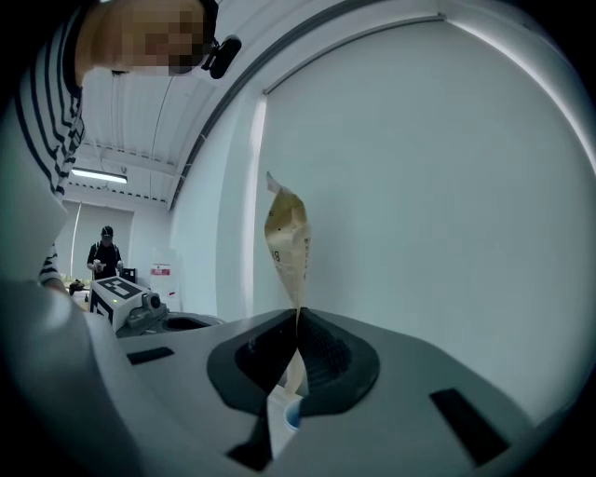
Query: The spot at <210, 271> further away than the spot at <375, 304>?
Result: Yes.
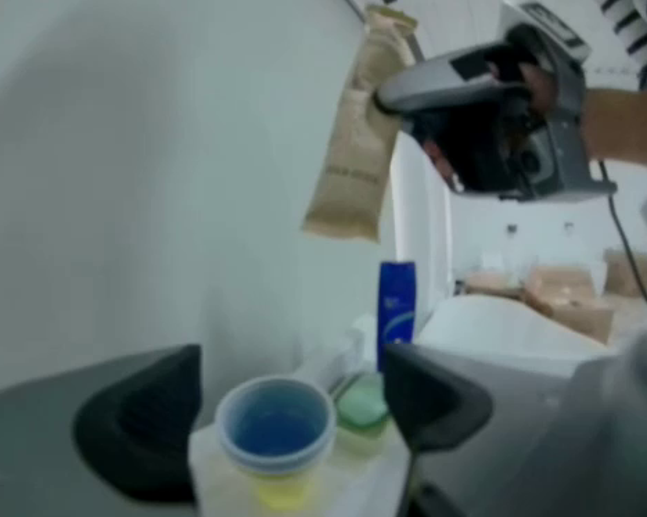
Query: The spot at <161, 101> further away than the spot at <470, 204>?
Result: No.
